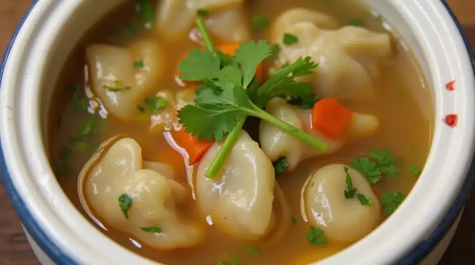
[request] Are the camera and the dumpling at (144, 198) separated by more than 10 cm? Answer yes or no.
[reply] Yes
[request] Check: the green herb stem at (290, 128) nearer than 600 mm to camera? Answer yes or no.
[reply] Yes
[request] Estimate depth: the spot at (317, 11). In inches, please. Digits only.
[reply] 12.6
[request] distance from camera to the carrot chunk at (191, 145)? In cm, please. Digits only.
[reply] 28.4
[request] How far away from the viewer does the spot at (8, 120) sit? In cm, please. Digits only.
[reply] 25.3
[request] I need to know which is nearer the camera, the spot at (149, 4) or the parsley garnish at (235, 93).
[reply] parsley garnish at (235, 93)
